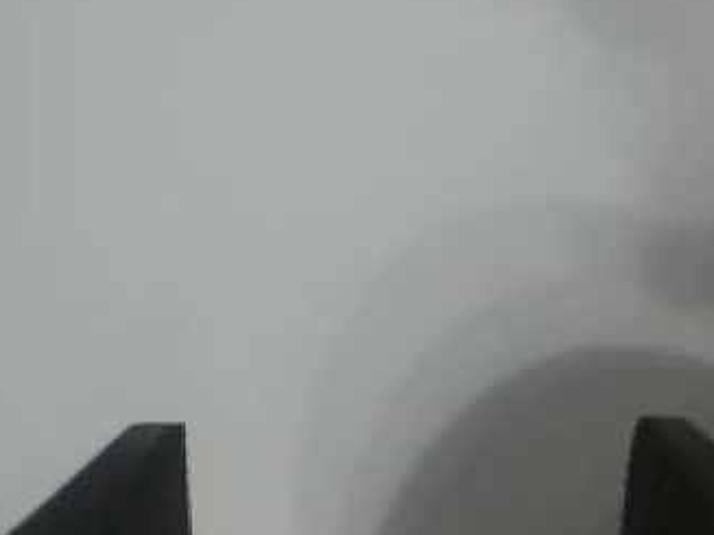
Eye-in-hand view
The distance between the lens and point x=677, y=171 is 45.5 cm.
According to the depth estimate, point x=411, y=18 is 42.0 cm from the camera.
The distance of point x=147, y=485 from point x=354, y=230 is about 27.2 cm.
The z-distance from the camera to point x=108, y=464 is 10.9 cm.
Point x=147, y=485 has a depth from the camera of 10.6 cm.
